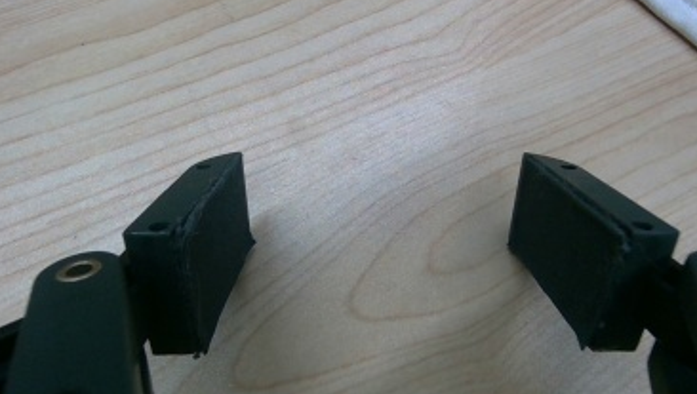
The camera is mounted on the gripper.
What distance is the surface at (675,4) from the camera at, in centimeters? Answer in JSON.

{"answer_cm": 13.8}

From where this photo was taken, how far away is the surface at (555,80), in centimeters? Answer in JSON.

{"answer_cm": 13.1}

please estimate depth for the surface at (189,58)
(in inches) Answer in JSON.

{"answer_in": 5.2}

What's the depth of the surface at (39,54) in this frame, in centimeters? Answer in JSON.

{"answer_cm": 13.3}

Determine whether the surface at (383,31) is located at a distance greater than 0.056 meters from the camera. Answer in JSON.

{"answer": true}

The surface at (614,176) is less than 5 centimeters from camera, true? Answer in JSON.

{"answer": false}

